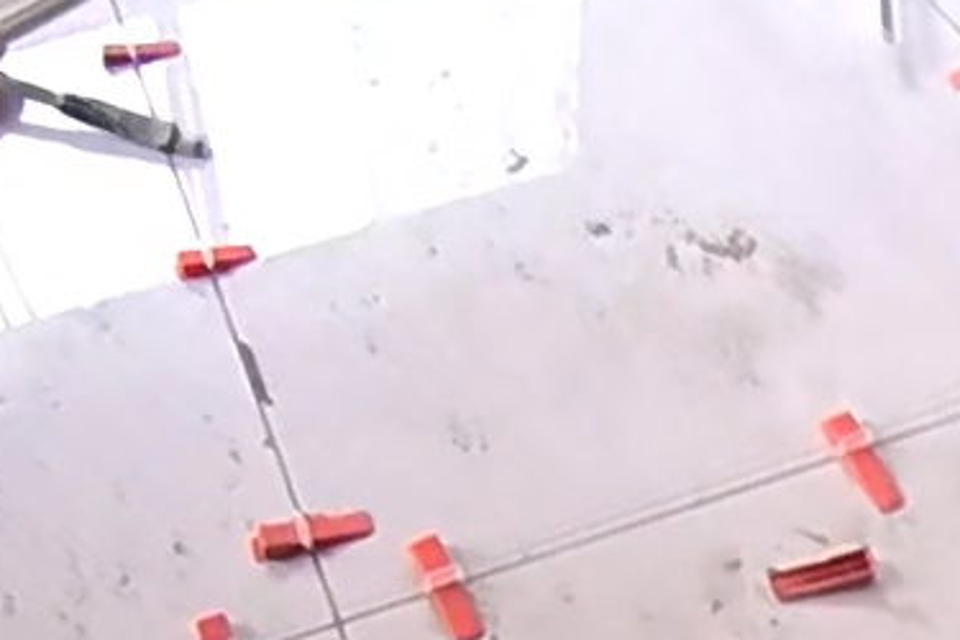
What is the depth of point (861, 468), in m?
1.11
